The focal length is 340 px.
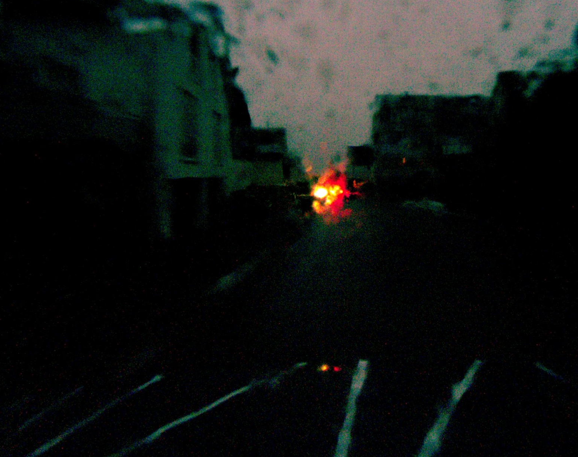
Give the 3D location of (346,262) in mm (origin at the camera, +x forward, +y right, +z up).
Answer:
(7808, 1297, -778)

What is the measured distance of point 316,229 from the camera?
1393cm

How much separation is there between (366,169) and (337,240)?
60.5 m

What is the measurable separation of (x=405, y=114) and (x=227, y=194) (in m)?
31.6

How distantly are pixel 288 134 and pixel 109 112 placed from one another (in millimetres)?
44230

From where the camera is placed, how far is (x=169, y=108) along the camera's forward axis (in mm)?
10273

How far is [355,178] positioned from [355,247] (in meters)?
60.1

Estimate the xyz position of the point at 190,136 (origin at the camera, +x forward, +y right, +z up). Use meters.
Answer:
(12.52, -3.35, 3.20)

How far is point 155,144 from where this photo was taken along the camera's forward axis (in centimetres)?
975

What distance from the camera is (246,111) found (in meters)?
25.5

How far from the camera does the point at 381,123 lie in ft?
135

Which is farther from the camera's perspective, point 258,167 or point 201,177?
point 258,167

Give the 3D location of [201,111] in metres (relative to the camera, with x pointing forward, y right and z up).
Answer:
(13.10, -3.20, 4.31)

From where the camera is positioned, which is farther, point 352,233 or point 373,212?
point 373,212

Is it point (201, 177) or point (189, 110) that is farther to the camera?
point (201, 177)

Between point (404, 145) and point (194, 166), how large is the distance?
34913 mm

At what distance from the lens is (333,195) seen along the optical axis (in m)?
55.0

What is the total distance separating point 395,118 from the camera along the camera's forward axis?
41101mm

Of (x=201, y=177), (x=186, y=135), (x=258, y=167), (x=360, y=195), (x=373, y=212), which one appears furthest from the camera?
(x=258, y=167)

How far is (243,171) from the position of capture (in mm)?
26204

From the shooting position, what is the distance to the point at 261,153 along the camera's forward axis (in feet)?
158

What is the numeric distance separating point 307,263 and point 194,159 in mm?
7035

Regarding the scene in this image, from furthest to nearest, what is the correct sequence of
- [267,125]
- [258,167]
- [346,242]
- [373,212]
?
[267,125] → [258,167] → [373,212] → [346,242]
